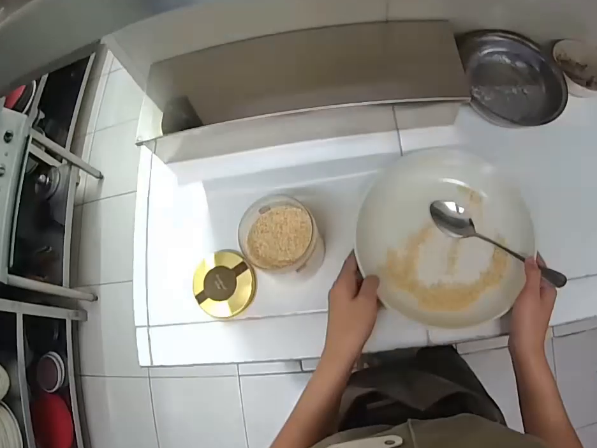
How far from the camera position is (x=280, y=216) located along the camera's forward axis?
47.1cm

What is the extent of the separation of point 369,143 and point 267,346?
317mm

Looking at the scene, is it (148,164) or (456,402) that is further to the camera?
(148,164)

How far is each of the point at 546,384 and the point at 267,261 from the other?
1.166 ft

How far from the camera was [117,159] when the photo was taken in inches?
67.47

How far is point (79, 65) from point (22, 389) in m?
1.570

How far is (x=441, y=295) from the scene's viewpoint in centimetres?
46.4

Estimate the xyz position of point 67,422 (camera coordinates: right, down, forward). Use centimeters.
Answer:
(-99.7, 76.5, 125.1)

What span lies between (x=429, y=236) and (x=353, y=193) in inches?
4.69

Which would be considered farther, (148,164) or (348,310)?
(148,164)

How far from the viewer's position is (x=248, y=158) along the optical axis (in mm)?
567

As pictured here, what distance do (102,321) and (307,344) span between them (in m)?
1.388

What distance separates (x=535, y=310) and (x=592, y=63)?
482 mm

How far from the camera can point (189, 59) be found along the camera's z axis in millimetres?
566

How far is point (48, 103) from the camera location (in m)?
1.746

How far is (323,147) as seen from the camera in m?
0.556

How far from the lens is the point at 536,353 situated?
1.189 ft

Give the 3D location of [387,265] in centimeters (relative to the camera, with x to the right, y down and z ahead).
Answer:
(11.2, 5.2, 48.5)

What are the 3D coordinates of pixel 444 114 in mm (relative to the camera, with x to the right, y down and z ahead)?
(213, -169, 543)

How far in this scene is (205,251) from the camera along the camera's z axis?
1.748 feet
